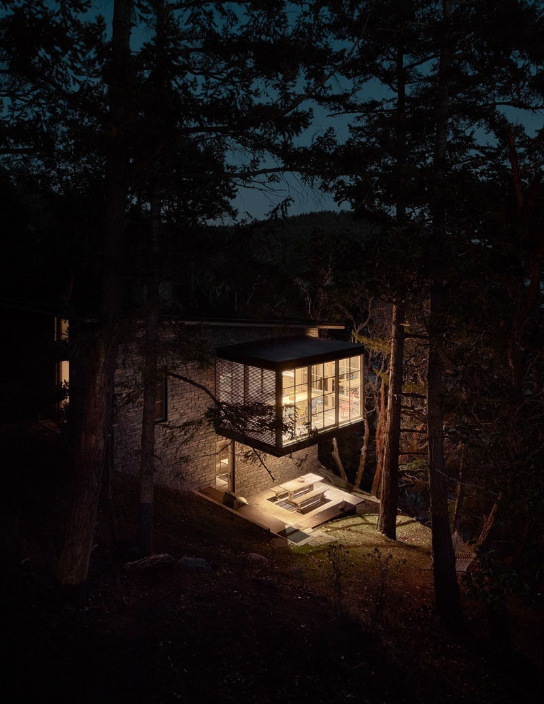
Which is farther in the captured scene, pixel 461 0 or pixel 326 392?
pixel 326 392

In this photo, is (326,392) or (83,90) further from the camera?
(326,392)

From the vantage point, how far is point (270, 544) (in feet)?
38.3

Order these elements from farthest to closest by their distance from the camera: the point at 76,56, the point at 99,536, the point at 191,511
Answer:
the point at 191,511, the point at 99,536, the point at 76,56

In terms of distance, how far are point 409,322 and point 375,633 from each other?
9.47 meters

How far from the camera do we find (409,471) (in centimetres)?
1559

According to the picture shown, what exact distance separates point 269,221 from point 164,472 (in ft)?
28.8

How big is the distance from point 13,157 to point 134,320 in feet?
8.82

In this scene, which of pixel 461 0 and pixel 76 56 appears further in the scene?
pixel 461 0

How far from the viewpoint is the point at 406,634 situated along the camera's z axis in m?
7.46

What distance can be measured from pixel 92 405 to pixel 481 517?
10170 mm

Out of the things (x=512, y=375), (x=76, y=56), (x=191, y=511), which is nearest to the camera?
(x=76, y=56)

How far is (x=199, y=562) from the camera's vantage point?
7.96m

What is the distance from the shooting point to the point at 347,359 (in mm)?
13914

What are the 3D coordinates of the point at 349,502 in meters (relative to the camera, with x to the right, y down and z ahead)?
(2.49, 4.84, 15.20)

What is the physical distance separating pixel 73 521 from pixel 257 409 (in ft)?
11.1

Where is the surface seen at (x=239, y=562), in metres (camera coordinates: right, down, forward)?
(-0.61, 4.00, 8.95)

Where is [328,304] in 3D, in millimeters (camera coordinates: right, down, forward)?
(2141, -1795, 17797)

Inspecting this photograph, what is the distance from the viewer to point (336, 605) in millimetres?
7469

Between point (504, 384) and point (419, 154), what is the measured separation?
16.6 ft

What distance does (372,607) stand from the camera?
26.6 ft

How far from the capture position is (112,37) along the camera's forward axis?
17.6ft

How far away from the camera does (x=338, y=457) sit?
20141 millimetres
